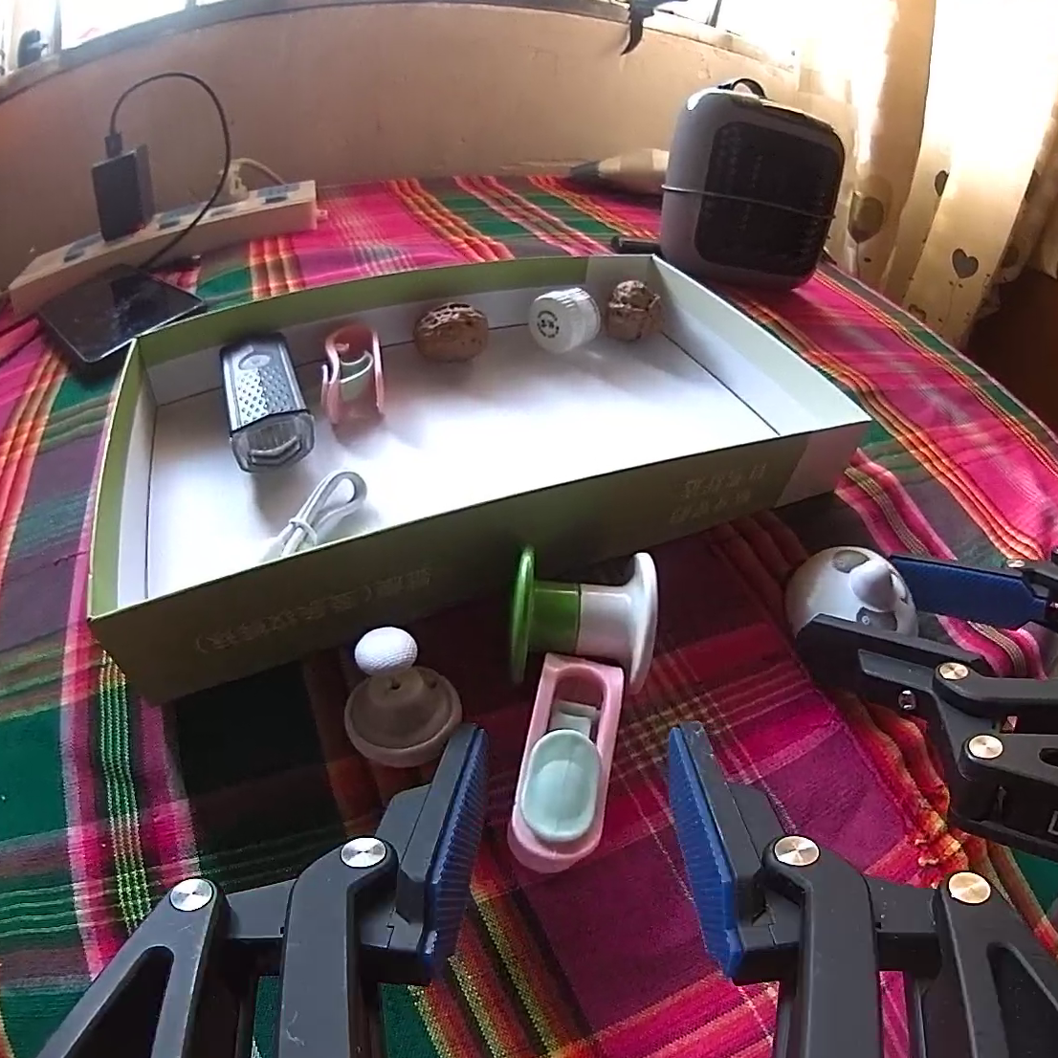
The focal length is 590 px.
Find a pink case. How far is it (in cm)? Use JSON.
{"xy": [589, 683], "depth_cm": 12.6}
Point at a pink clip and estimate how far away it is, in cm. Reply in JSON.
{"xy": [568, 752], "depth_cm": 11.1}
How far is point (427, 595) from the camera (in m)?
0.139
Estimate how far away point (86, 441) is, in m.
0.174
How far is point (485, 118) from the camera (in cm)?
44.7
